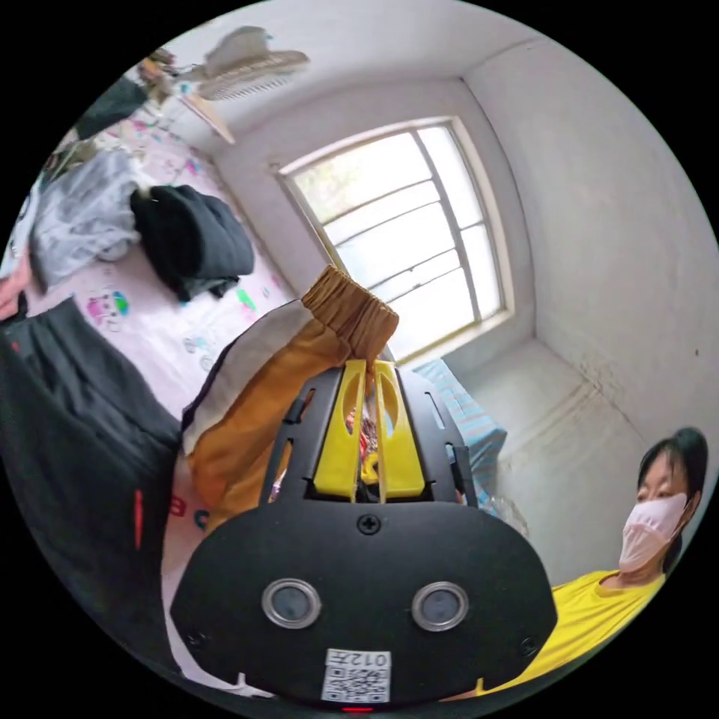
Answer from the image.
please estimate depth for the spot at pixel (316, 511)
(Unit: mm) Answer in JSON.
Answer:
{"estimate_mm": 49}
